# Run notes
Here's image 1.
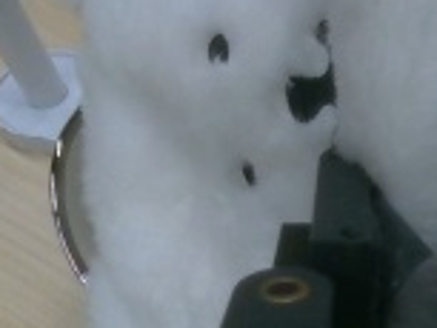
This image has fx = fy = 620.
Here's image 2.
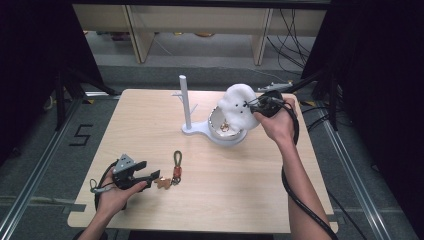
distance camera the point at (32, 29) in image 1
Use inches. Looks like 12.5 inches.
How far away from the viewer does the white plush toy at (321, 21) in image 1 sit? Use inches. Close to 3.6 inches.
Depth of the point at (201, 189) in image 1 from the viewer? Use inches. Approximately 5.1 inches.
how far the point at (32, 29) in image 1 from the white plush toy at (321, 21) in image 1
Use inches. Looks like 9.8 inches.
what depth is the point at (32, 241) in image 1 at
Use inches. 12.6 inches.
